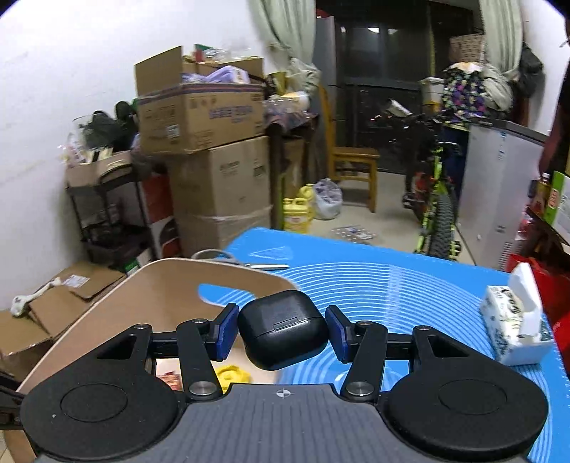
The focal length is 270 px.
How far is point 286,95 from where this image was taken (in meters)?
1.481

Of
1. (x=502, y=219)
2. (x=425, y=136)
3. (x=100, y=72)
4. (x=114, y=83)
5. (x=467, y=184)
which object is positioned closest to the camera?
(x=100, y=72)

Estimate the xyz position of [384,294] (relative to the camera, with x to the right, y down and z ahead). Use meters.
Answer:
(0.170, 0.074, 0.421)

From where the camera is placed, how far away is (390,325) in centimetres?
35.9

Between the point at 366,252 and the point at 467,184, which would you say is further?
the point at 467,184

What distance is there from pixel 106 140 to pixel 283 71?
1290 millimetres

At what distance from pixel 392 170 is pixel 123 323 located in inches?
124.61

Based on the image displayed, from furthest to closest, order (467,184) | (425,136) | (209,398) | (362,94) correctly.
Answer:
1. (362,94)
2. (467,184)
3. (425,136)
4. (209,398)

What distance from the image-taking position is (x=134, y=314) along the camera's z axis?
0.284 meters

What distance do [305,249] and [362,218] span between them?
1.391 meters

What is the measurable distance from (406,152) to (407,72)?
0.956 meters

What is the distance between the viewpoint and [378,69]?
2.317 m

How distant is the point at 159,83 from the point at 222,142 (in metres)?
0.324

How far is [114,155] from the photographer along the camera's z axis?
790 millimetres

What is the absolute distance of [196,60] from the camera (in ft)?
4.150

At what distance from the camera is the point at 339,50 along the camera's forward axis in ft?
6.726

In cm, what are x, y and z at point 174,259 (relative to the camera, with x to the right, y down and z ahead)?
(-13.2, 1.1, 30.7)

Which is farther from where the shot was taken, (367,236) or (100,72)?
(367,236)

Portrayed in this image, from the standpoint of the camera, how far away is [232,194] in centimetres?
100.8

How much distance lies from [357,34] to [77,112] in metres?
2.887

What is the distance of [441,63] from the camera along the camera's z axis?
1954mm

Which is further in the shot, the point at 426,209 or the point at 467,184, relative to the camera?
the point at 467,184

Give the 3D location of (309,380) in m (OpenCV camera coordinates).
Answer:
(0.031, 0.154, 0.289)
